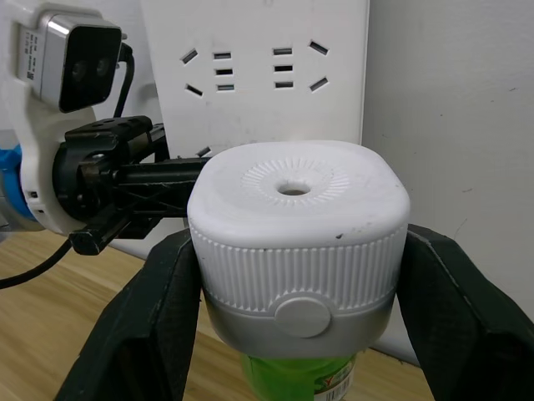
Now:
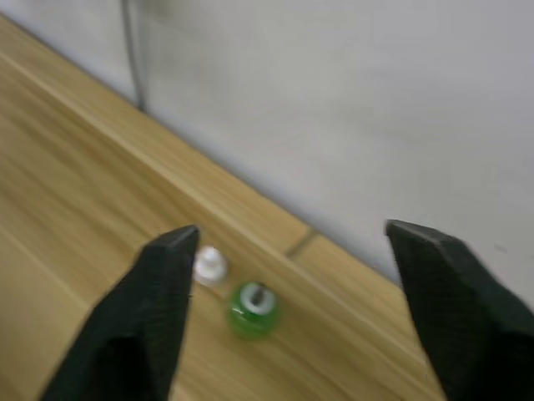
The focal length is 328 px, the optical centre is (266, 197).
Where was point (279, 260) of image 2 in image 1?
out of view
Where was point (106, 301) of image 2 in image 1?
on the gripper
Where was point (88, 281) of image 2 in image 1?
out of view
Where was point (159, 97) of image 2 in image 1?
hidden
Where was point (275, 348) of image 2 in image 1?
out of view
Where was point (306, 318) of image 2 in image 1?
out of view
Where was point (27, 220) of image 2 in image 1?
out of view
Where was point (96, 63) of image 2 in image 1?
hidden
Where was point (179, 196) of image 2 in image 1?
out of view
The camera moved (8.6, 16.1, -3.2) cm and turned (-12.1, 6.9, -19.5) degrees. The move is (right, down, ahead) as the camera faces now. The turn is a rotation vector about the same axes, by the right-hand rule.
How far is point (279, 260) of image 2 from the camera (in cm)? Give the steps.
Same point in image 1: out of view, so can't triangulate
Estimated depth ≈ 32.8 cm
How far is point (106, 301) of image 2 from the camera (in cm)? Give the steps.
Same point in image 1: it moves with the camera, so can't triangulate
Estimated depth ≈ 6.5 cm
